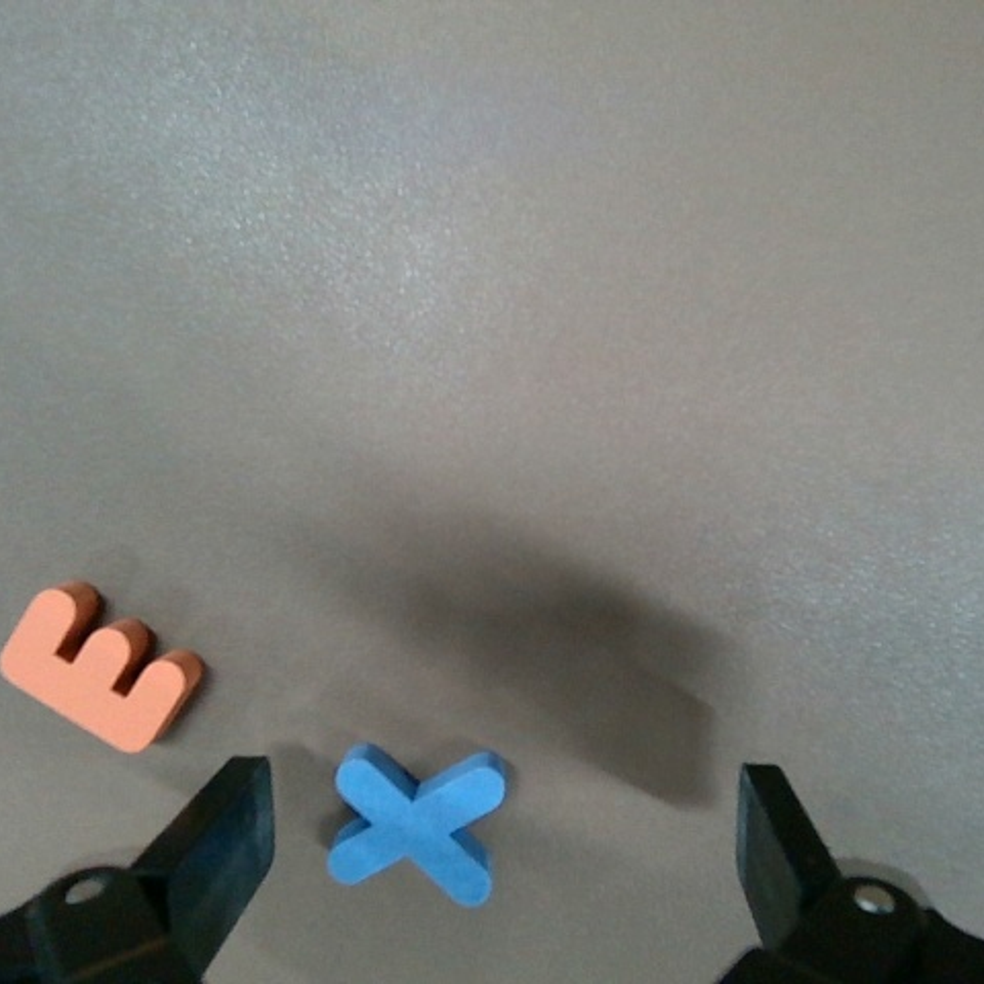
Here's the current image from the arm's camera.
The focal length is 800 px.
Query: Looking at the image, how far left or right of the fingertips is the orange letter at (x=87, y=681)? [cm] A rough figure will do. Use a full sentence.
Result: The sideways correction needed to align the end effector with the orange letter at (x=87, y=681) is 8 cm to the left.
